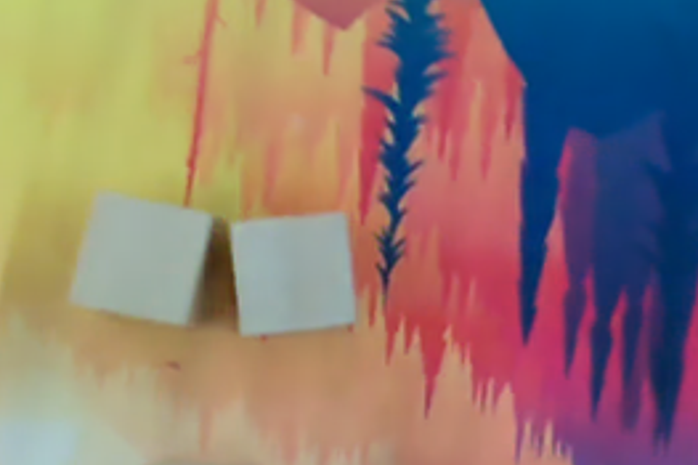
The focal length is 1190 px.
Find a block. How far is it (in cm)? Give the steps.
Position in the image: (149, 237)
Edges: (82, 247), (202, 272)
Size in pixels = √((202 - 82)² + (272 - 247)²) = 123 px
True size ≈ 3.1 cm
Depth = focal length × true size / size in pixels = 1190 × 3.1 / 123 = 30.0 cm
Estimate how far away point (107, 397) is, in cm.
33.5
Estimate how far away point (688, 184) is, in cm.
35.5
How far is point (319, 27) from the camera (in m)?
0.349
